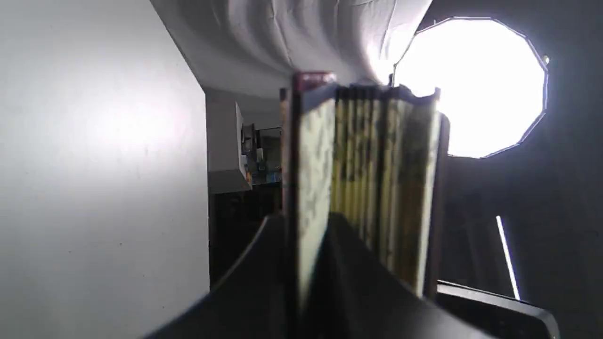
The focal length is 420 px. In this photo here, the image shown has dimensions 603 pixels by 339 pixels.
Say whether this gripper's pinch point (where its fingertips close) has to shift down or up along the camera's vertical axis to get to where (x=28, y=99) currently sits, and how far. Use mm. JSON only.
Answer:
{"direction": "up", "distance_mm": 55}

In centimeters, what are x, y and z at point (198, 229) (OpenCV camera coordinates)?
(-13.8, 12.0, 60.1)

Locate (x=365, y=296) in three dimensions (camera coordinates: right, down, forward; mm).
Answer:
(12, 27, 75)

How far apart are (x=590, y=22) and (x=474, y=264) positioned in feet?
9.60

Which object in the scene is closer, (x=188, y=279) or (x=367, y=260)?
(x=367, y=260)

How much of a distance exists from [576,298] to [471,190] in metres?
1.42

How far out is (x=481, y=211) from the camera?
15.399 ft

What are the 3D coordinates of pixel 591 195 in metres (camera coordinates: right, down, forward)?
(2.337, 0.403, 3.380)

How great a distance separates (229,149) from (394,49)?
45.56 inches

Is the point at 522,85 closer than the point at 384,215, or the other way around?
the point at 384,215

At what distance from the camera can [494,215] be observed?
4518mm

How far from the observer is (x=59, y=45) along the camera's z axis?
0.28 m

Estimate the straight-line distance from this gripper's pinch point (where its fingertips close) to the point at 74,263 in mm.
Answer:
215

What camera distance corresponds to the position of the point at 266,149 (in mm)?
2540

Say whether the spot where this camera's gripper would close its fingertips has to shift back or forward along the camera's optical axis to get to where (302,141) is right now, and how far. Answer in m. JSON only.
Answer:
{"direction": "back", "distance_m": 0.033}

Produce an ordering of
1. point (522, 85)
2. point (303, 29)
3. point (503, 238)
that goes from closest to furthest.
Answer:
point (303, 29)
point (522, 85)
point (503, 238)

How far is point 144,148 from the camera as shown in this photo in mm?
418

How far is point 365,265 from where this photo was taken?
8.8 cm

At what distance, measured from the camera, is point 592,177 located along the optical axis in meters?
3.34

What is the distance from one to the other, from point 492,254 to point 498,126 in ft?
7.25

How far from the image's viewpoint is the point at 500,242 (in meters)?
4.53

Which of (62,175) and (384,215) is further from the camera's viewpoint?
(62,175)

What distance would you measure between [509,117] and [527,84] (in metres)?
0.25

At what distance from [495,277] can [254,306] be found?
17.386ft

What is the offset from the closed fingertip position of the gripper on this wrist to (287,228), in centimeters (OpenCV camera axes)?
(-0.4, -1.2, -3.0)

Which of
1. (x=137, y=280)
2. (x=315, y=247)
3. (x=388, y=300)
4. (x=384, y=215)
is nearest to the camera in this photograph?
(x=388, y=300)

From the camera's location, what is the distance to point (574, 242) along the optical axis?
11.928 ft
